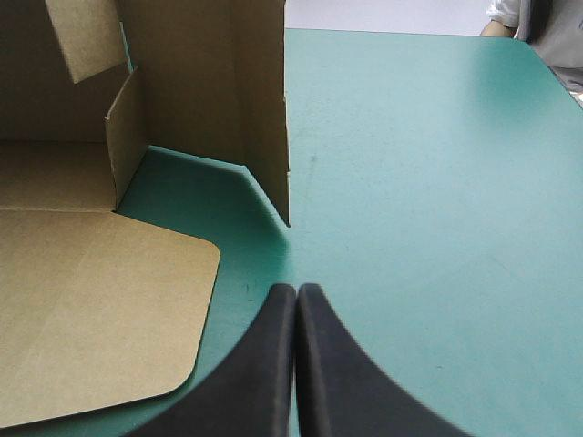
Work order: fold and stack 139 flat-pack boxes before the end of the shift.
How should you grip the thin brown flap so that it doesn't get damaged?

Pinch it gently, without creasing it

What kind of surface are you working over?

A smooth teal-green tabletop

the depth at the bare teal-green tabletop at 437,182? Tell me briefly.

About 42.1 cm.

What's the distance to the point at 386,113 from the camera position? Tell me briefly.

Estimated at 51.7 cm.

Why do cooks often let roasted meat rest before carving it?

So it keeps its juices

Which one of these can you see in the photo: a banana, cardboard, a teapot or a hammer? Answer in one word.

Cardboard

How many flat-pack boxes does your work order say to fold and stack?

139 boxes

